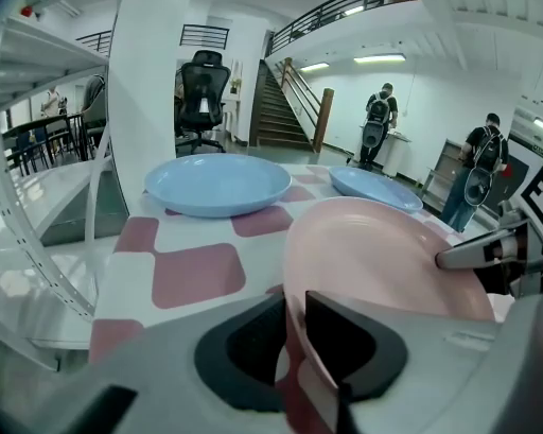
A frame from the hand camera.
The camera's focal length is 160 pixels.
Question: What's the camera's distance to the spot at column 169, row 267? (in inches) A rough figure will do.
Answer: Looks like 6 inches.

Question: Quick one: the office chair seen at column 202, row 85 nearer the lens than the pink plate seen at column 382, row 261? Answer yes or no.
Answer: No.

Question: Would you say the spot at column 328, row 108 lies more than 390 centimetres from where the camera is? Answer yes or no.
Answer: No.

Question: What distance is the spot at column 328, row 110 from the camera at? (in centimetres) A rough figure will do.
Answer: The camera is 259 centimetres from the spot at column 328, row 110.

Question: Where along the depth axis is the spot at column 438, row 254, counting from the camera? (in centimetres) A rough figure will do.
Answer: It's 13 centimetres away.

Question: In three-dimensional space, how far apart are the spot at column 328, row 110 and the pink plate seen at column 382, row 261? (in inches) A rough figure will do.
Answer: It comes to 132 inches.

